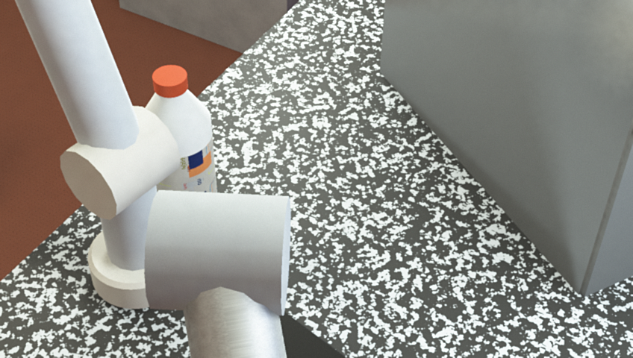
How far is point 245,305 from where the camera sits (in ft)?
1.448

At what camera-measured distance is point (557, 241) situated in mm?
909

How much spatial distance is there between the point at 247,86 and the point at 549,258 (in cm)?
39.6

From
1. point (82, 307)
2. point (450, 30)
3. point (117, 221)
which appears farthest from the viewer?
point (450, 30)

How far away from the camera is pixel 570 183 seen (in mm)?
861

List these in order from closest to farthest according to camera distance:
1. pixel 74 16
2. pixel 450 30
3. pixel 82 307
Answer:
pixel 74 16 → pixel 82 307 → pixel 450 30

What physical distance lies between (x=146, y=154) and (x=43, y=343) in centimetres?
20.2

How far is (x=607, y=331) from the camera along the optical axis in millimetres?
876

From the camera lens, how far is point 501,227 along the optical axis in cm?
96.6

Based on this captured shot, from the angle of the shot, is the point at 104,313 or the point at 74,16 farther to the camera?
the point at 104,313

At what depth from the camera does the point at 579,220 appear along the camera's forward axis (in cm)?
86.6

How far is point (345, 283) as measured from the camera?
0.913m

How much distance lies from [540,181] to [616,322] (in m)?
0.143

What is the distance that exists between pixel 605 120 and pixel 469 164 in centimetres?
23.9

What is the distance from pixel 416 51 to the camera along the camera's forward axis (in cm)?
104.4

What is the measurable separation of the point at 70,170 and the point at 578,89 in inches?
16.54

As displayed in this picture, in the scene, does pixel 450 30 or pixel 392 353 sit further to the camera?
pixel 450 30

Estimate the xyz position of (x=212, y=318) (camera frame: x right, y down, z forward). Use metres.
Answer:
(-0.046, 0.062, 0.440)

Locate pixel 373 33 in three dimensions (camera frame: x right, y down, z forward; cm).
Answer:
(6.9, -17.6, 119.5)

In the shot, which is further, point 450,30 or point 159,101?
point 450,30

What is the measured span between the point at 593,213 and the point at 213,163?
34.6cm

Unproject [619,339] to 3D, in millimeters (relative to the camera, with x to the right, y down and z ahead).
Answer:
(268, 142, 870)

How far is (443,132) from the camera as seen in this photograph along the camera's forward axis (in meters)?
1.045
